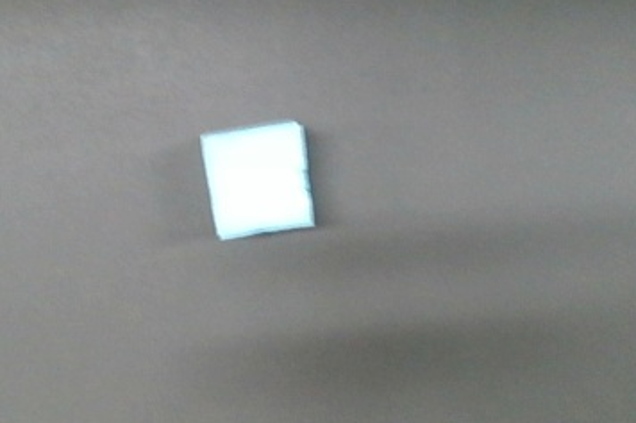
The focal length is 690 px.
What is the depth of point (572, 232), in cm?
47.8
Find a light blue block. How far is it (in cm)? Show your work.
Pixel: (254, 165)
Edge pixels: (251, 127), (266, 232)
Span in pixels = sqrt((266 - 251)^2 + (232 - 127)^2) = 106 px
Real span ≈ 6.3 cm
Depth = focal length * real span / span in pixels = 690 * 6.3 / 106 = 41.0 cm
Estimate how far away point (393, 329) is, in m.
0.49
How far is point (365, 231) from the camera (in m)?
0.48
